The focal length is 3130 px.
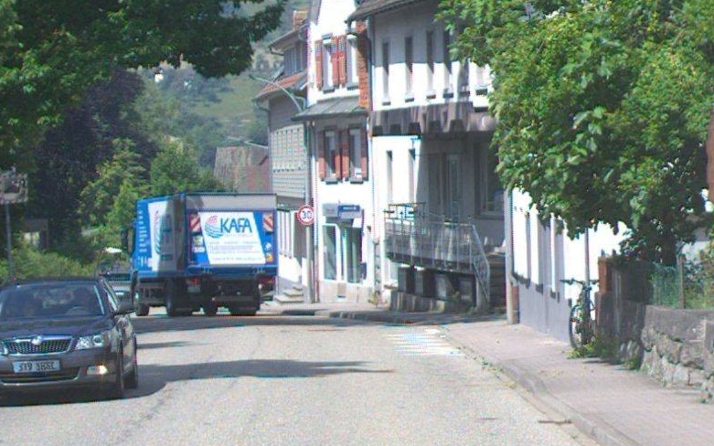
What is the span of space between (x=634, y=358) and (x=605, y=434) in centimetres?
1269

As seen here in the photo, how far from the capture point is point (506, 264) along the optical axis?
2792 inches

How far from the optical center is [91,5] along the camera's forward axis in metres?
66.4

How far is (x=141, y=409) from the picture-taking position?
33021mm

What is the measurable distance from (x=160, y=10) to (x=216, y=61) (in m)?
3.54

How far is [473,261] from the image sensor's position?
244ft

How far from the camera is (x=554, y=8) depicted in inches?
1614

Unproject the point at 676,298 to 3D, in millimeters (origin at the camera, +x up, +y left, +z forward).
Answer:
(-917, -3916, 38231)

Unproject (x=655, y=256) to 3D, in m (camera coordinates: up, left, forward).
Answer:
(-0.44, -3.94, 41.32)

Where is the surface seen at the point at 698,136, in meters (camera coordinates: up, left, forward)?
(0.98, -3.91, 35.74)

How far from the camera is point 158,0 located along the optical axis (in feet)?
216

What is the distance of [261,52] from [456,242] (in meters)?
8.67

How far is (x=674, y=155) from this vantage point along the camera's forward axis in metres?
37.4

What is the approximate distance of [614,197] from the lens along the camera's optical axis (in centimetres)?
3908

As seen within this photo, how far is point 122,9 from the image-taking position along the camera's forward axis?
224 feet
